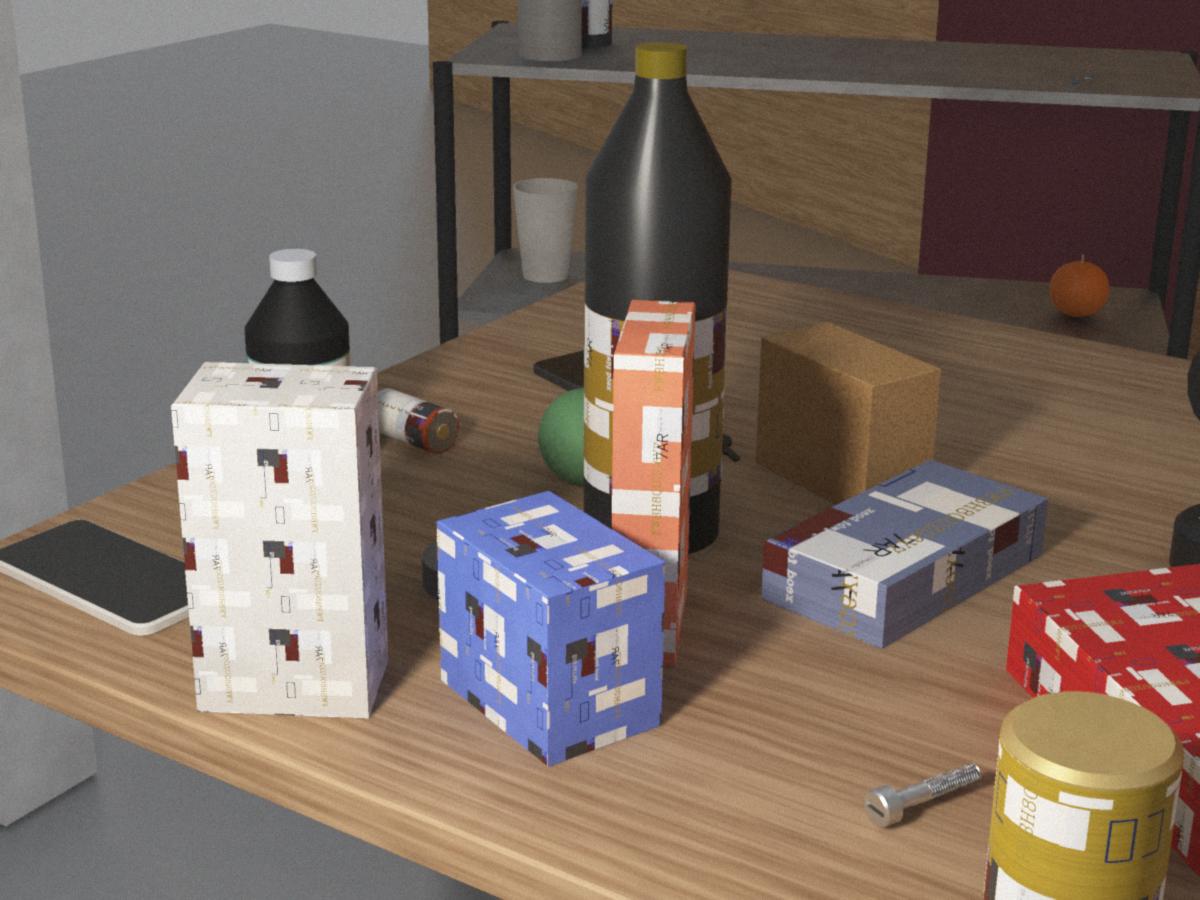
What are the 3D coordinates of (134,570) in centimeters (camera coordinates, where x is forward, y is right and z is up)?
(113.2, -28.2, -7.3)

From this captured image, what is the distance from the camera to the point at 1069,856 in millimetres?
758

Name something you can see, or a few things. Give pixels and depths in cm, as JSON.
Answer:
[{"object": "box", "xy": [283, 538], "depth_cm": 95.2}]

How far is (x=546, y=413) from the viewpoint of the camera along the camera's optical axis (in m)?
1.258

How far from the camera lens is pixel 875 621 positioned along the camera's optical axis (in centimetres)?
106.3

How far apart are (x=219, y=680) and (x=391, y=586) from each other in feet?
0.555

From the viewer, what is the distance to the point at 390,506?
4.074 ft

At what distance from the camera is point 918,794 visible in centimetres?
90.7

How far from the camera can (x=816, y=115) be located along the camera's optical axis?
4.443 metres

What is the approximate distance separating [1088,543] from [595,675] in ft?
1.336

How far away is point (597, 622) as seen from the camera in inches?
36.83

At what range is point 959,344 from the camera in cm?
155.0

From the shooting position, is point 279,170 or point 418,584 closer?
point 418,584

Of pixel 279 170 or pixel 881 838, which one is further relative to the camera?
pixel 279 170

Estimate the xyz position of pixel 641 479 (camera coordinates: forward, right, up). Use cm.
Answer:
(100.3, 2.2, -1.6)

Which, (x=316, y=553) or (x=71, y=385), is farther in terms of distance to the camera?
(x=71, y=385)

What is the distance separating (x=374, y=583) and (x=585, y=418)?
0.751ft

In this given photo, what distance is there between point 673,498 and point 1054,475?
0.404 m
